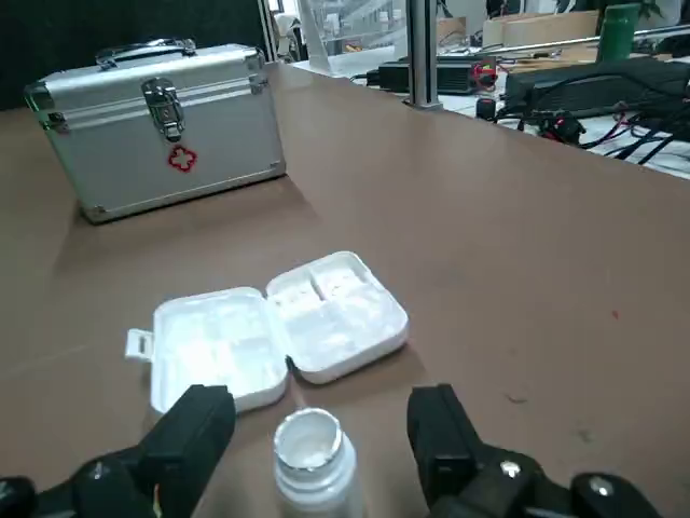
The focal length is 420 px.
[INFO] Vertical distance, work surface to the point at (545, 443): 0 cm
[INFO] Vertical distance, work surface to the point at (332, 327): 2 cm
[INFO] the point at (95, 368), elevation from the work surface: 0 cm
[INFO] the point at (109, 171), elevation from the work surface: 6 cm
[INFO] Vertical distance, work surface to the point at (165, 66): 16 cm
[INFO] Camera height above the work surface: 19 cm
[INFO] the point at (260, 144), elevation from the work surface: 5 cm
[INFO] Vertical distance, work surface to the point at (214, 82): 13 cm
